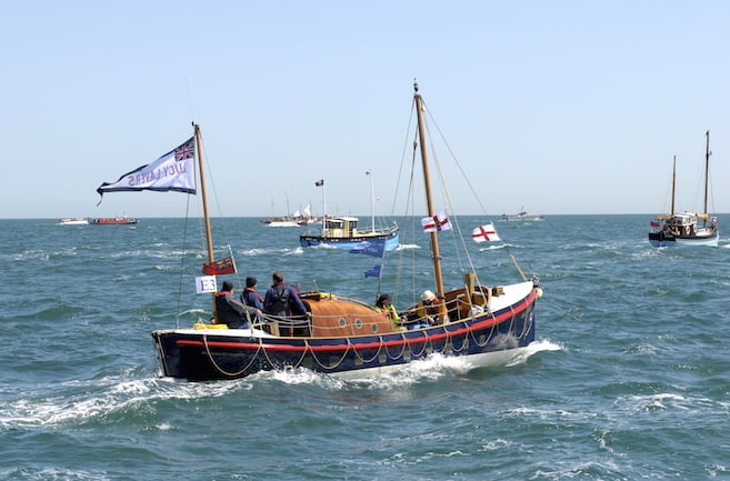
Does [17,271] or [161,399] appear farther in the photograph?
[17,271]

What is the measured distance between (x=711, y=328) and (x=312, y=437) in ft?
63.0

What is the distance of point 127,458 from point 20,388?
7227 millimetres

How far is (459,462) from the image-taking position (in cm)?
1544

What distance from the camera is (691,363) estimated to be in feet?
78.7

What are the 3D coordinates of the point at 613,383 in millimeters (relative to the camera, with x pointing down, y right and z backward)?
(3732, 6480, -21766)

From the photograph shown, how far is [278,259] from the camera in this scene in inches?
3009

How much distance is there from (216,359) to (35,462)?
5561mm

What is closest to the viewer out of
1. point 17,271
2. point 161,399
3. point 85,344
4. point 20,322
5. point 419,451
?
point 419,451

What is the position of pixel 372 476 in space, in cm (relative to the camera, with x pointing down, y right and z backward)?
(414, 14, -1471)

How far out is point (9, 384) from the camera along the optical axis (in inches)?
851

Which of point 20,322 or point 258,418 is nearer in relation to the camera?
point 258,418

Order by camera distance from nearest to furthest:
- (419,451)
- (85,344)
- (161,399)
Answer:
(419,451), (161,399), (85,344)

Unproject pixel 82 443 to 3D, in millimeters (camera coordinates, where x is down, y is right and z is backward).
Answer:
(3918, -5438, -16109)

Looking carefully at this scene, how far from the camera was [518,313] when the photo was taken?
24.7 meters

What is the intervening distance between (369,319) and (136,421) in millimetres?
6844

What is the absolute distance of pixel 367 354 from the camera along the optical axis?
21656 mm

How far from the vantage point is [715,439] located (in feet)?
54.8

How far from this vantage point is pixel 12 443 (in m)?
16.1

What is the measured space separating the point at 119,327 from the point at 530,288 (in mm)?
16093

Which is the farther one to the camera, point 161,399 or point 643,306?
point 643,306

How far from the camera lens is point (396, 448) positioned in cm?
1622

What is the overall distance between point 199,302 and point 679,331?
69.7ft
